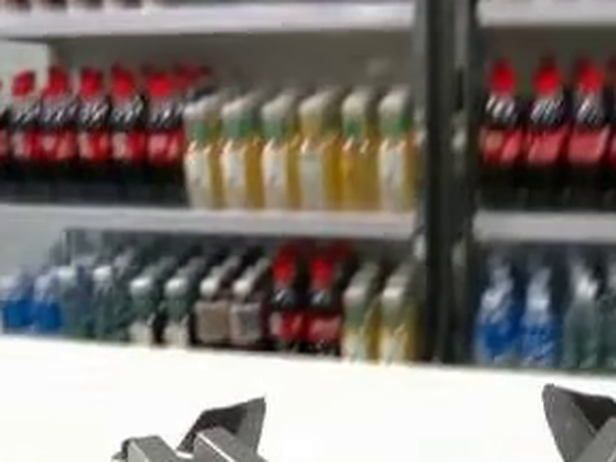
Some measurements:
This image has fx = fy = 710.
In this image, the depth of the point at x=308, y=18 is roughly 1.2 m.
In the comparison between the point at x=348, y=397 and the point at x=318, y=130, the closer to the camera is the point at x=348, y=397.
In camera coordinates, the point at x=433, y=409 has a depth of 0.5 m.
